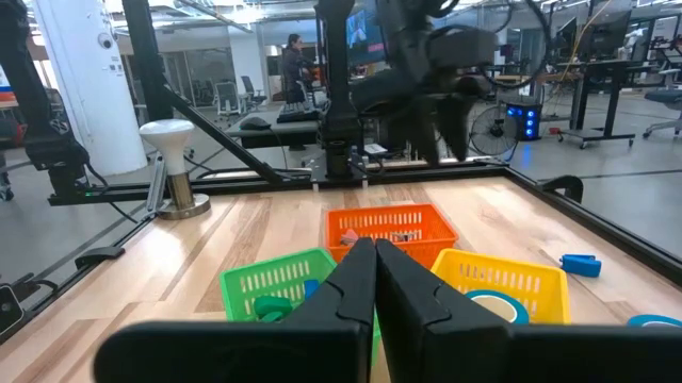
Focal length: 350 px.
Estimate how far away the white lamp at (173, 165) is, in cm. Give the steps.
Actual span ≈ 17.8 cm
Endpoints: (164, 121), (184, 217)
Apparent span = √((184 − 164)² + (217 − 121)²) = 98 px
Distance from the camera = focal length × actual span / apparent span = 350 × 17.8 / 98 = 63.6 cm
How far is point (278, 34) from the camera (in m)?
3.855
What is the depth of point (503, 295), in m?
0.331
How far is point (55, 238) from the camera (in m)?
2.318
